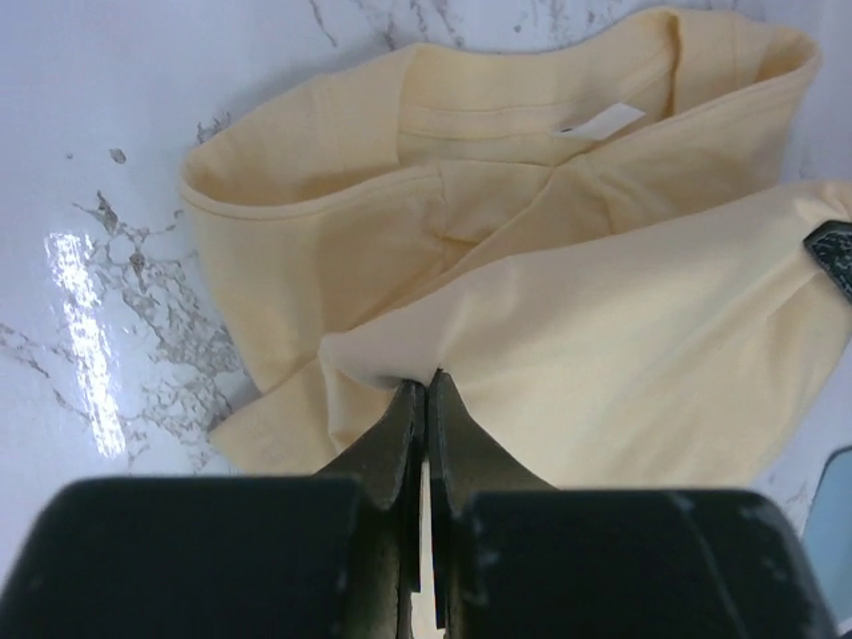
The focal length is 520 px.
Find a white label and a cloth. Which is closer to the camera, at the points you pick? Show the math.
White label: at (614, 119), depth ≈ 23.2 cm
Cloth: at (404, 172), depth ≈ 19.5 cm
Compare the depths: 19.5 < 23.2
Closer to the camera: cloth
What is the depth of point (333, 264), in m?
0.195
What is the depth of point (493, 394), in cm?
16.3
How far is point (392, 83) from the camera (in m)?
0.187
